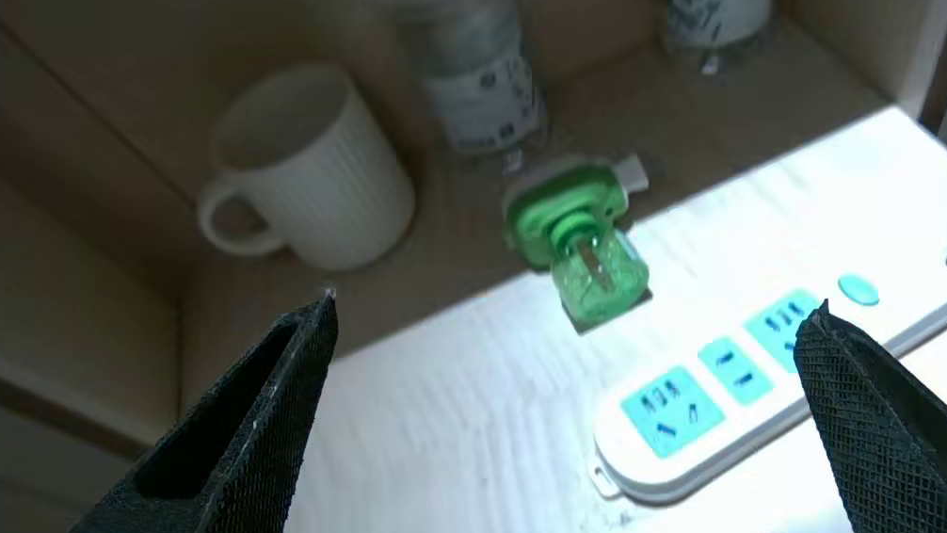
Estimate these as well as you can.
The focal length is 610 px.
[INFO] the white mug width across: 12.2 centimetres
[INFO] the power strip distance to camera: 25.9 centimetres
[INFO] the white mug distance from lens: 33.2 centimetres
